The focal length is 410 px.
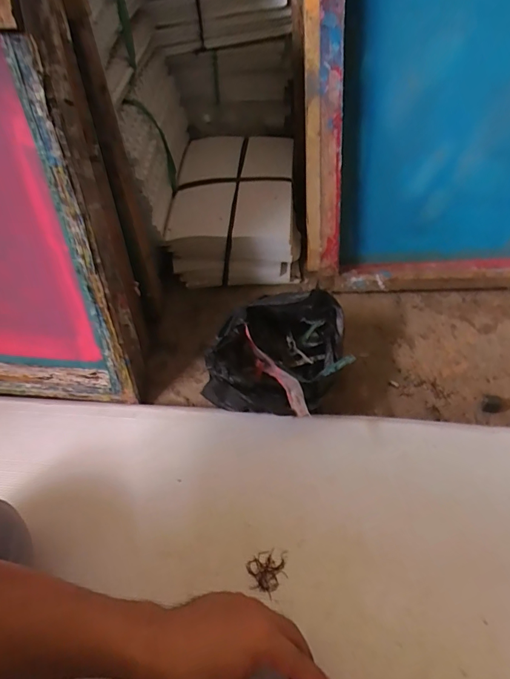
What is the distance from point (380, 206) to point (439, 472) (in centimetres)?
35.8

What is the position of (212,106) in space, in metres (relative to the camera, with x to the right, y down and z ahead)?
(-0.076, -0.413, 0.728)

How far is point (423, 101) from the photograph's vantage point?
0.500m

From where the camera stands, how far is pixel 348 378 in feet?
1.878

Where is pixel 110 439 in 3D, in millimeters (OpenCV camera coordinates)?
(-185, 128, 526)

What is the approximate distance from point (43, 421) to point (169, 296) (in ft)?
0.857

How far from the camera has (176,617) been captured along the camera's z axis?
0.340 m

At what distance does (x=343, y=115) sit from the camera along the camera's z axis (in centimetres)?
49.5

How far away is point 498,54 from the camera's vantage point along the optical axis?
1.570ft

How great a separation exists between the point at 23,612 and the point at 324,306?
414mm

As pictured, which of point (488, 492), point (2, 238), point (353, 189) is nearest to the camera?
point (488, 492)

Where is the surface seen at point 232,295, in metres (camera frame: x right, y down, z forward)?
(-0.037, -0.071, 0.669)

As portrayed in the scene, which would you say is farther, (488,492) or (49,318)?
(49,318)

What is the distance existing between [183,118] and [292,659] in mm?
762

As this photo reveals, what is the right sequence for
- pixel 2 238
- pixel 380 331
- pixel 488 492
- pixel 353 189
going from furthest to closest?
pixel 380 331 > pixel 353 189 > pixel 2 238 > pixel 488 492

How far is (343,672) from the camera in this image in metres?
0.382

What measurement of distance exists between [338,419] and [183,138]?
54.9cm

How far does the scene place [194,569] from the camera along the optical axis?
432 mm

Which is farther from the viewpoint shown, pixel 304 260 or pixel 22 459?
pixel 304 260

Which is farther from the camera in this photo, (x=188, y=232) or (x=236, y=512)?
(x=188, y=232)

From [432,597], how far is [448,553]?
0.045 meters

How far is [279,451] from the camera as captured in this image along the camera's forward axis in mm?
503

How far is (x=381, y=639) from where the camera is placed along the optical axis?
394 millimetres
